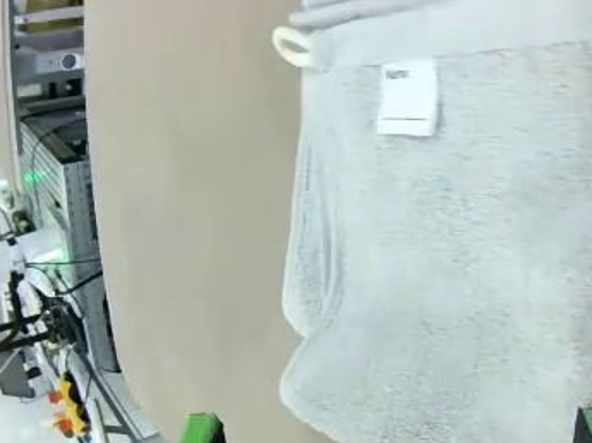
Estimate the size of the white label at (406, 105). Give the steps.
Actual span ≈ 2.5 cm
Edge pixels: (406, 62), (406, 134)
Span in pixels = 134 − 62 = 72 px
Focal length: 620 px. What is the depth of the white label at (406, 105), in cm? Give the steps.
Distance = focal length × actual span ÷ span in pixels = 620 × 2.5 ÷ 72 = 21.5 cm
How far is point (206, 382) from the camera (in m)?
0.48
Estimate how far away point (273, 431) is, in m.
0.41
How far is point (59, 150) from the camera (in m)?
1.47
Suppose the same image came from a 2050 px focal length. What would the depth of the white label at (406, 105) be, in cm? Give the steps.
Distance = focal length × actual span ÷ span in pixels = 2050 × 2.5 ÷ 72 = 71.2 cm
